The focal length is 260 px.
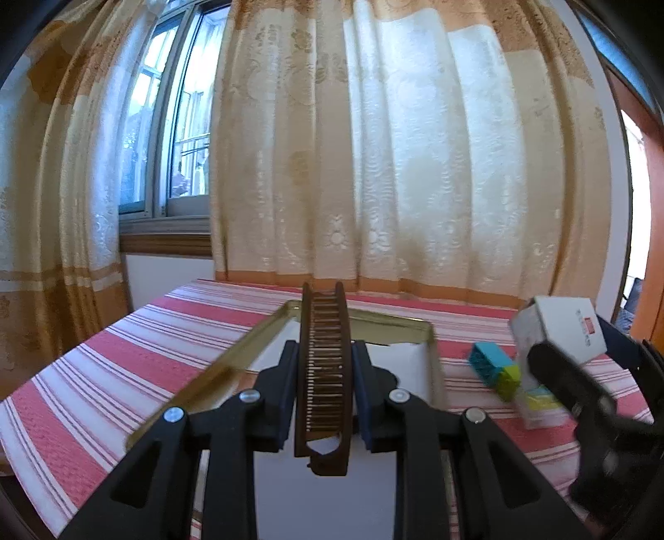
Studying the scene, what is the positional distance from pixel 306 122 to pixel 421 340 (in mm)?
452

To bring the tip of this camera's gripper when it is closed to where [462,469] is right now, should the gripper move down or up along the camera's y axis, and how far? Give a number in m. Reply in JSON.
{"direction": "down", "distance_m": 0.018}

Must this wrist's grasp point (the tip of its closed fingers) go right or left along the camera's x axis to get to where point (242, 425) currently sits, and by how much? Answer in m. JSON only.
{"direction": "left", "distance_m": 0.024}

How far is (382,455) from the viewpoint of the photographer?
16.7cm

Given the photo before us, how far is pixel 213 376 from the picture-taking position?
20.0 centimetres

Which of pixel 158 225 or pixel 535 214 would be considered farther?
pixel 158 225

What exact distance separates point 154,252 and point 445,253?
0.792 metres

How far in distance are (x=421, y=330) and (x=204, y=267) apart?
56.6 cm

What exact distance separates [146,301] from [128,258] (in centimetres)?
16.3

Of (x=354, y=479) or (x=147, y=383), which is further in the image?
(x=147, y=383)

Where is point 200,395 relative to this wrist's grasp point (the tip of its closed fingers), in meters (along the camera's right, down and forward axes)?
(-0.106, 0.060, 0.052)

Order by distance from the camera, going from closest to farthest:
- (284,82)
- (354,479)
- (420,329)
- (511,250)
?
1. (354,479)
2. (420,329)
3. (284,82)
4. (511,250)

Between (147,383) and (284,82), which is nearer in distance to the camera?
(147,383)

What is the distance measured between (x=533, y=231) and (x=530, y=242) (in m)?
0.026

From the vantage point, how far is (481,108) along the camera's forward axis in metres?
0.365

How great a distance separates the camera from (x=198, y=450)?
63 millimetres

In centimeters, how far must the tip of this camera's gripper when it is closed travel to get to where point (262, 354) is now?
18.0

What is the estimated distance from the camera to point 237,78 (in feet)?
1.340

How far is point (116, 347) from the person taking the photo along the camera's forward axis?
0.267 m

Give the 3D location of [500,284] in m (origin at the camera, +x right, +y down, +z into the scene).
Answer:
(0.406, 0.000, 0.485)

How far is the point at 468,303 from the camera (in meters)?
0.514

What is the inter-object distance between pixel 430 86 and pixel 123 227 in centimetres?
99.0

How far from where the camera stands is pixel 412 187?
47.8cm

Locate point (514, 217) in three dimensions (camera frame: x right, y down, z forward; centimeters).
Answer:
(40.9, -14.2, 41.9)

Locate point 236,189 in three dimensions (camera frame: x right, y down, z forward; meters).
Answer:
(-0.191, -0.205, 0.500)

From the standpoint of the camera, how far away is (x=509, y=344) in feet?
1.116

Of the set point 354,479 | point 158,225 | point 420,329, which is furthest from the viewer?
point 158,225
